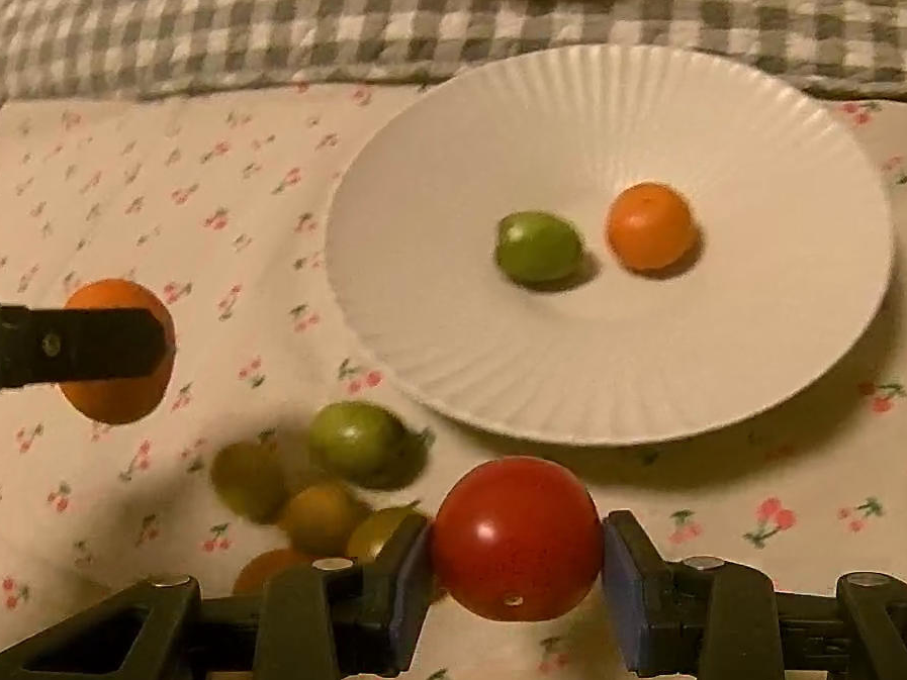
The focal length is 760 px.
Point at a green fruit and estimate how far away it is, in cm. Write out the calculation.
Pixel: (538, 249)
Edge pixels: (495, 248), (582, 248)
Span in pixels = 582 - 495 = 87 px
Physical span: about 3.3 cm
Depth = focal length * physical span / span in pixels = 760 * 3.3 / 87 = 28.8 cm
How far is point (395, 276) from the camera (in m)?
0.279
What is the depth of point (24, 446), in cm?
28.5
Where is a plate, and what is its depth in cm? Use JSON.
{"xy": [610, 380], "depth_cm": 24.6}
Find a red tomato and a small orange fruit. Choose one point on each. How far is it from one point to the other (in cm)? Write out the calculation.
Red tomato: at (514, 537), depth: about 13.0 cm
Small orange fruit: at (650, 224), depth: about 28.2 cm
Offset in the image plane: about 9.5 cm
Depth offset = 28.2 - 13.0 = 15.2 cm
Straight-line distance = sqrt(offset in the image plane^2 + depth offset^2) = sqrt(9.5^2 + 15.2^2) = 17.9 cm
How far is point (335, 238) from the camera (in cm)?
27.7
